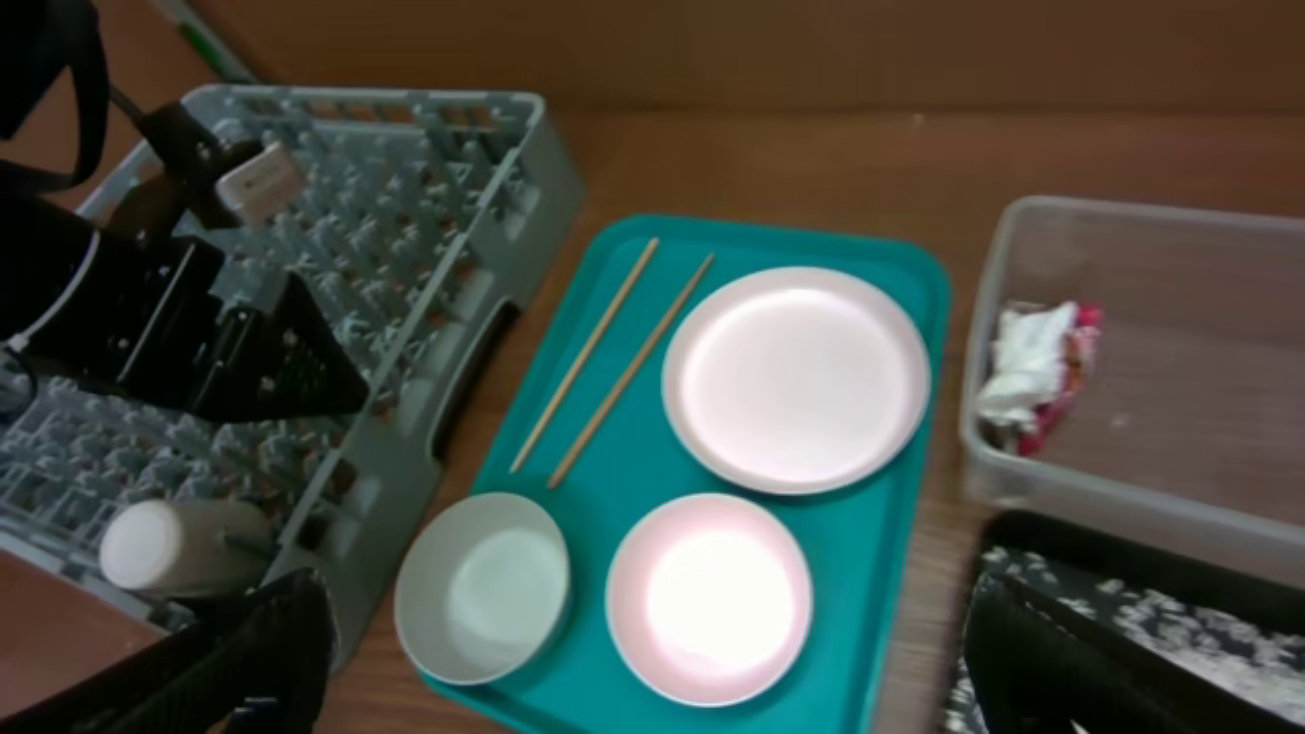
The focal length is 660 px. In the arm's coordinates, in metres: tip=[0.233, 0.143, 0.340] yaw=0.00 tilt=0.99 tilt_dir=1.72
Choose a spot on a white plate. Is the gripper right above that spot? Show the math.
White plate: pixel (796, 374)
Where the gripper would land: (783, 726)
Error right in the picture ≈ 0.032 m
Error up in the picture ≈ 0.232 m
Picture right, in the arm's axes = (cos(yaw), sin(yaw)) = (cos(0.00), sin(0.00)) = (1.000, 0.000)
Picture up, in the arm's axes = (-sin(yaw), cos(yaw)) = (0.000, 1.000)
Move = error right × picture right + error up × picture up = 0.032 × (1.000, 0.000) + 0.232 × (0.000, 1.000) = (0.032, 0.232) m
Goal = tip + move = (0.233, 0.143) + (0.032, 0.232) = (0.265, 0.375) m
Distance to move = √(0.032² + 0.232²) = 0.234 m
Lined up (within 0.02 m)? 0.234 ≥ 0.02, so no
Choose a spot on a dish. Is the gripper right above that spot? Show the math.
Dish: pixel (708, 578)
Where the gripper would land: (783, 726)
Error right in the picture ≈ -0.039 m
Error up in the picture ≈ 0.085 m
Picture right, in the arm's axes = (cos(yaw), sin(yaw)) = (cos(0.00), sin(0.00)) = (1.000, 0.000)
Picture up, in the arm's axes = (-sin(yaw), cos(yaw)) = (0.000, 1.000)
Move = error right × picture right + error up × picture up = -0.039 × (1.000, 0.000) + 0.085 × (0.000, 1.000) = (-0.039, 0.085) m
Goal = tip + move = (0.233, 0.143) + (-0.039, 0.085) = (0.194, 0.228) m
Distance to move = √((-0.039)² + 0.085²) = 0.094 m
Lined up (within 0.02 m)? 0.094 ≥ 0.02, so no
